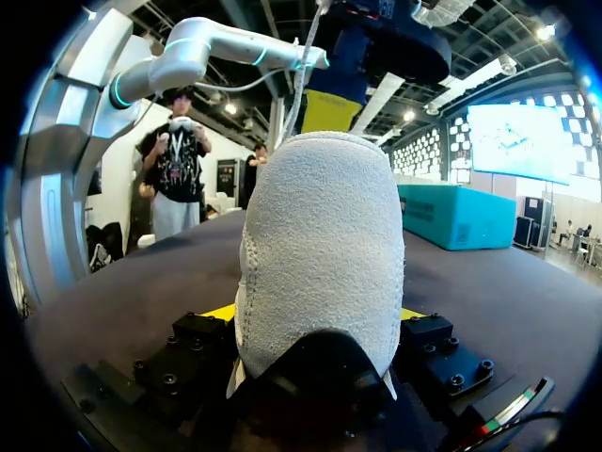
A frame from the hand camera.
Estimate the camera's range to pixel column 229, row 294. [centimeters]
18.9 cm.

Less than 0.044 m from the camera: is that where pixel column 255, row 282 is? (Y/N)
N.

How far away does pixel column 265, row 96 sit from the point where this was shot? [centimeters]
499.0 cm.

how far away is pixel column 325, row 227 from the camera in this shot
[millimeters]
65 mm.

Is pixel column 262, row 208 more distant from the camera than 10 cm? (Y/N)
N.

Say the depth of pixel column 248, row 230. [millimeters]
73 mm.

